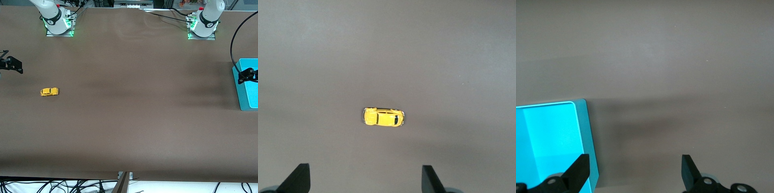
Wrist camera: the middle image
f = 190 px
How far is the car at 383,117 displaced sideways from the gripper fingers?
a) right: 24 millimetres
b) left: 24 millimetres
a
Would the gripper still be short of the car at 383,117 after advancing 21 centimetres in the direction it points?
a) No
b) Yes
b
